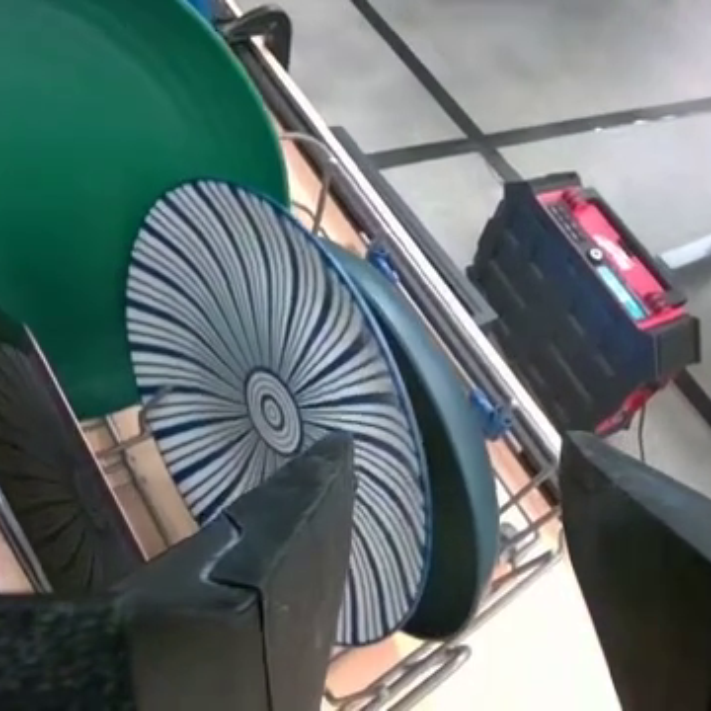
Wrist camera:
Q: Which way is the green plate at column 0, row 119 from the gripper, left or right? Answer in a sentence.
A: To line up with the green plate at column 0, row 119, the gripper must shift left.
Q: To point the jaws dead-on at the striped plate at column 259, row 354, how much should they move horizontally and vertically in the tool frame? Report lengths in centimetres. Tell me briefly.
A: The gripper should go 8.2 centimetres left and 4.8 centimetres down.
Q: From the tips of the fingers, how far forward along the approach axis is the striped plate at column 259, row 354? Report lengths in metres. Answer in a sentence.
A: In the gripper's forward direction, the gap from the tips to the striped plate at column 259, row 354 measures 0.175 metres.
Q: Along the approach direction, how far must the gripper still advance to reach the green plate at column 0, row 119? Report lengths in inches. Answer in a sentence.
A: The approach depth from the fingertips to the green plate at column 0, row 119 is about 7.6 inches.
